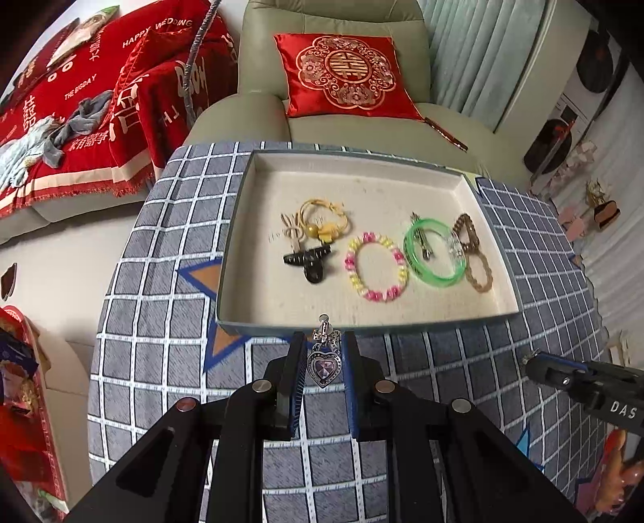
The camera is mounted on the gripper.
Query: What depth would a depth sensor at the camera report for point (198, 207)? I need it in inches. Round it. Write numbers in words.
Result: Ten inches
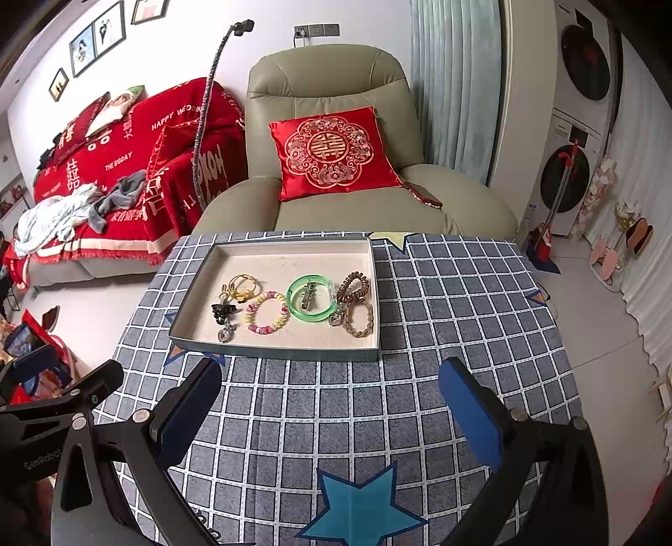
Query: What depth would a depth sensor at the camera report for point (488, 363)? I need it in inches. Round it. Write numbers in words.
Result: Eleven inches
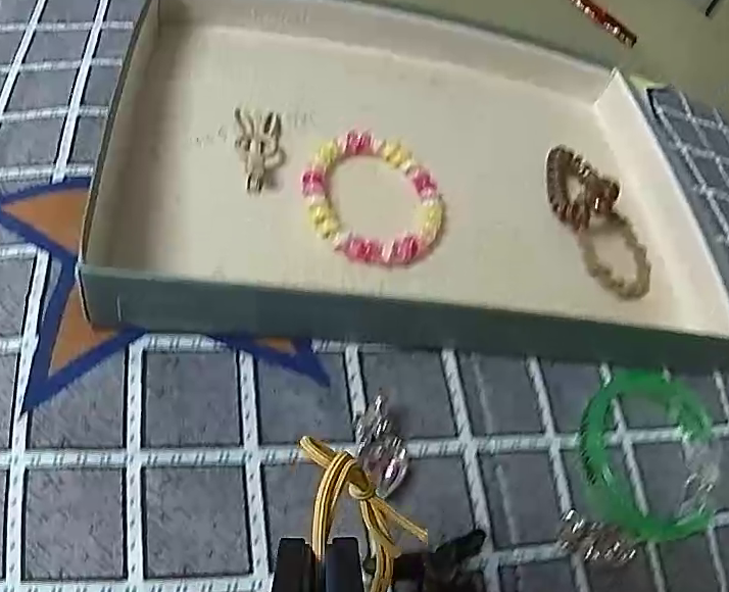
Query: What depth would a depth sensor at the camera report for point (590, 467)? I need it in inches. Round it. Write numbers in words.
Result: Nine inches
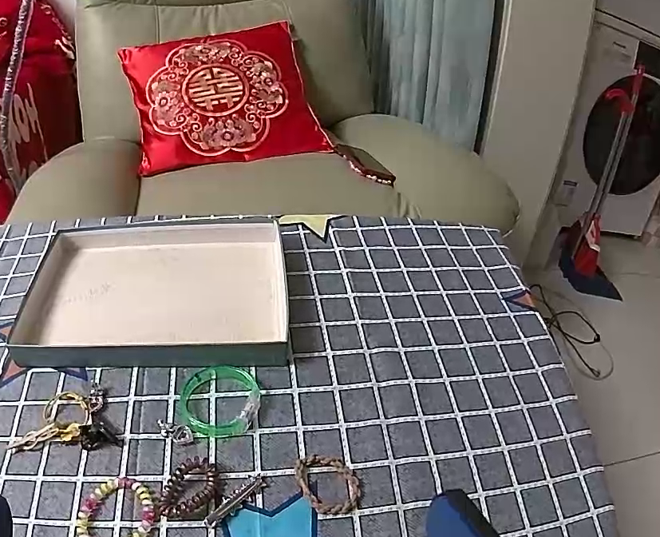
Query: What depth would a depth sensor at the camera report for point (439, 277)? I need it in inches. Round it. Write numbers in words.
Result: Twenty-four inches
